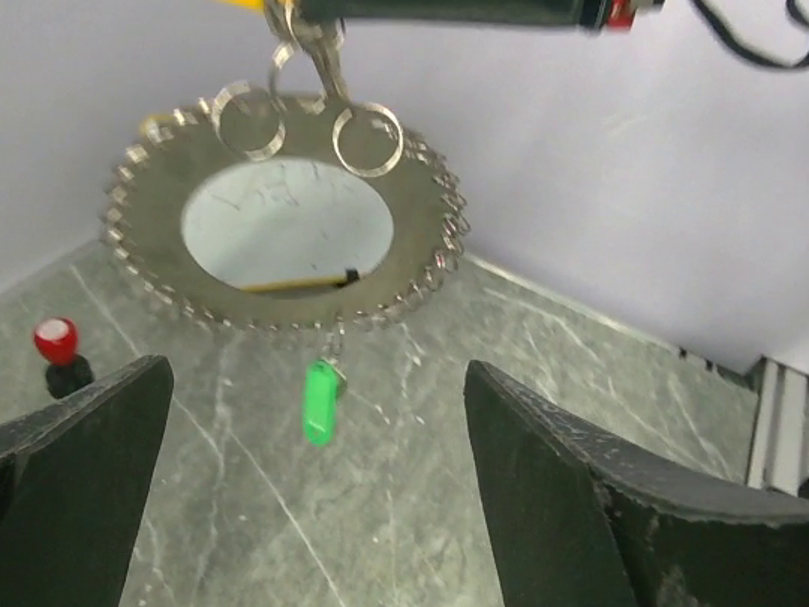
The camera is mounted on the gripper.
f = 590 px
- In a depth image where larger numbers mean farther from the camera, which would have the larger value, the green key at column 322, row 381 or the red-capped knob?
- the red-capped knob
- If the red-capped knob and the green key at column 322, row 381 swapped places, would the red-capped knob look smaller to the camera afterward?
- no
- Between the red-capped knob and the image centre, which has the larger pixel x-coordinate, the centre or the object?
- the centre
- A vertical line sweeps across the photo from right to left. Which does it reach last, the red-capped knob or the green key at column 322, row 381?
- the red-capped knob
